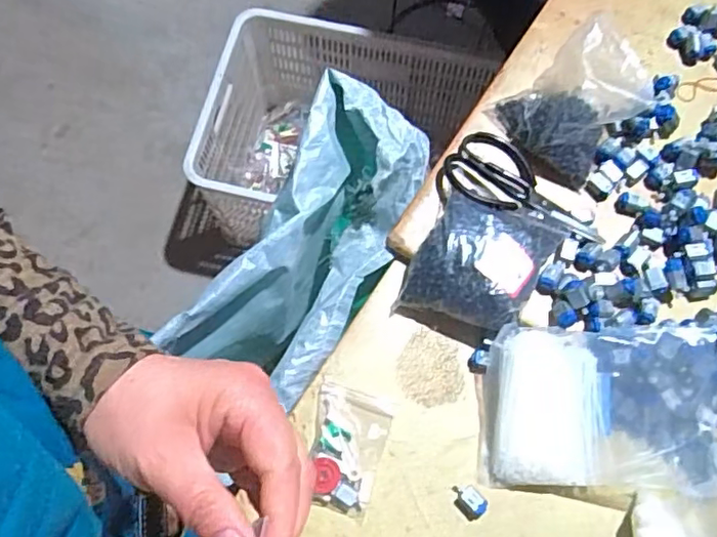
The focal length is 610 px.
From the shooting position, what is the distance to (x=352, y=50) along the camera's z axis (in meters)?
1.308

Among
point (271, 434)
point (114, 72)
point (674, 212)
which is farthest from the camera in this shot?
point (114, 72)

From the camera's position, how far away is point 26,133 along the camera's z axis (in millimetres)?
1557

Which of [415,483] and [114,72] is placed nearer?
[415,483]

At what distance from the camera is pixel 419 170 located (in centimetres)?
72.2

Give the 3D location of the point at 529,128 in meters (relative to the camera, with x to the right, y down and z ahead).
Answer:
(0.193, -0.158, 0.689)

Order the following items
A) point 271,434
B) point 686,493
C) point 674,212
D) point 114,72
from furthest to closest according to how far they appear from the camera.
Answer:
1. point 114,72
2. point 674,212
3. point 686,493
4. point 271,434

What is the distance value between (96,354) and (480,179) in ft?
1.603

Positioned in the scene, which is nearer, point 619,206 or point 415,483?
point 415,483

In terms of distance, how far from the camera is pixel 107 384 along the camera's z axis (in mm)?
285

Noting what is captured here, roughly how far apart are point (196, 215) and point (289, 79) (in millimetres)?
387

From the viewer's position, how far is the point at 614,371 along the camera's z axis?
1.947 ft

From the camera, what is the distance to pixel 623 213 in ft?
2.233

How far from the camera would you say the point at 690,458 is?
0.585 metres

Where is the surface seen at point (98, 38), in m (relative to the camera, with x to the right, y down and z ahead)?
(-0.677, -0.599, 1.629)

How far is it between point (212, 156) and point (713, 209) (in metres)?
0.923

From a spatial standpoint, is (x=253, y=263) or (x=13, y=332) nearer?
(x=13, y=332)

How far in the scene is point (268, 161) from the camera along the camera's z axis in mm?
1429

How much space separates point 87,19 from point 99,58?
0.393 ft

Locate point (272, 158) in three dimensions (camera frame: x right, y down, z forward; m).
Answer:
(-0.197, -0.255, 1.428)

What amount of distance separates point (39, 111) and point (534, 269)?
56.20 inches

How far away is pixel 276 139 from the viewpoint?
4.735 feet

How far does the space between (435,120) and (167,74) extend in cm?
69.2
